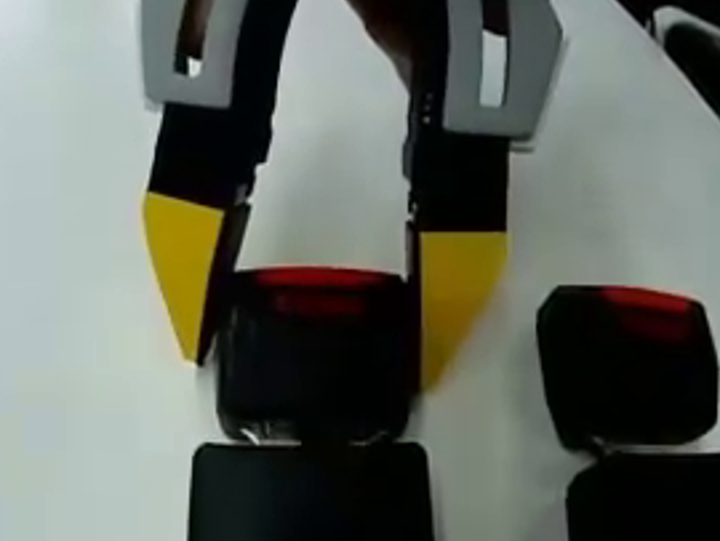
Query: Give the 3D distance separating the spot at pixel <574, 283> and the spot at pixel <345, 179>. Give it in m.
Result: About 0.093 m, straight-line.
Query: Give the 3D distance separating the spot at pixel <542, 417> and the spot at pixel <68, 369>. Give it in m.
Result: About 0.144 m, straight-line.
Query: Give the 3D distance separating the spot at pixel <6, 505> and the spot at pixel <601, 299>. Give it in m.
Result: About 0.174 m, straight-line.
